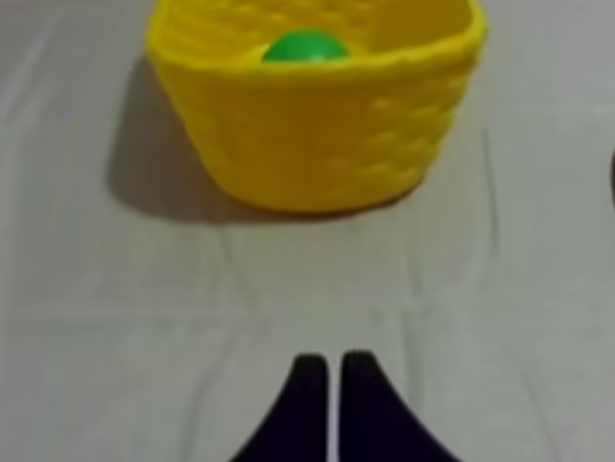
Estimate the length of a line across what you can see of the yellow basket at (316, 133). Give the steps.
Real size ~ 17.1 cm
Opposite edges: (154, 63), (474, 63)
Size in the image = 474 - 154 = 320 px
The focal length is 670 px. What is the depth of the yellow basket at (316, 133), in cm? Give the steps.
Depth = focal length * real size / size in the image = 670 * 17.1 / 320 = 35.8 cm
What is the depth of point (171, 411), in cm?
31.1
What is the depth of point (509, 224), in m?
0.405
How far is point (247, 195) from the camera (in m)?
0.398
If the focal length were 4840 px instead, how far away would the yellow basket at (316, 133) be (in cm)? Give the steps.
Depth = focal length * real size / size in the image = 4840 * 17.1 / 320 = 258.6 cm
